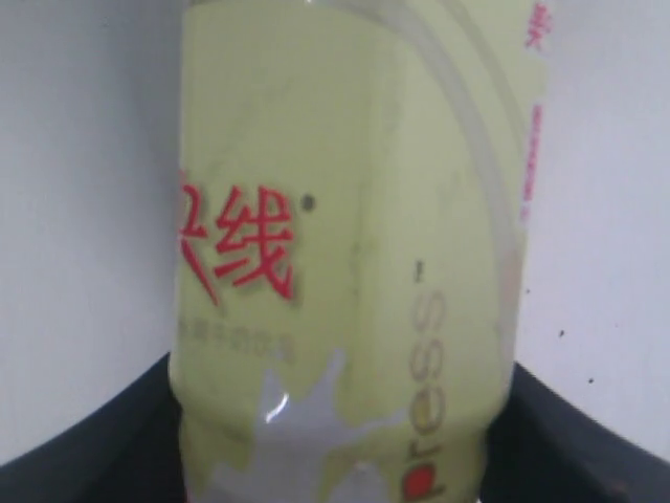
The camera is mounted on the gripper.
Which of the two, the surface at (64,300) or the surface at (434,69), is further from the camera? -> the surface at (64,300)
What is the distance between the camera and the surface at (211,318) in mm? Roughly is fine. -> 78 mm
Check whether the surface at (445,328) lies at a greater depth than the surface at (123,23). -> nope
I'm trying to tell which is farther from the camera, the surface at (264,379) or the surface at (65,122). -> the surface at (65,122)
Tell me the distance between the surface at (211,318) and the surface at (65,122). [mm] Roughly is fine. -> 79 mm
